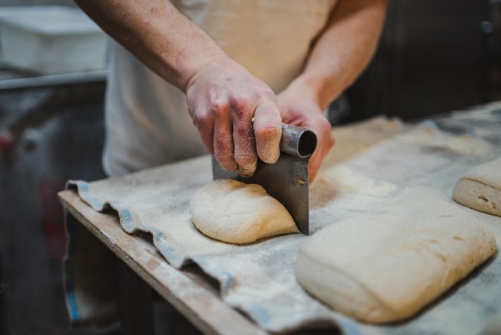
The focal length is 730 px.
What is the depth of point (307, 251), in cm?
66.0
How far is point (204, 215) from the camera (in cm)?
75.0
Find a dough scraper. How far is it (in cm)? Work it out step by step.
Location: (284, 173)
Edges: (285, 124), (299, 230)
Apparent size = √((299 − 285)² + (230 − 124)²) = 107 px
Physical size ≈ 11.0 cm
Depth = focal length × physical size ÷ apparent size = 730 × 11.0 ÷ 107 = 75.0 cm
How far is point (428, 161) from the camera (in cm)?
97.8
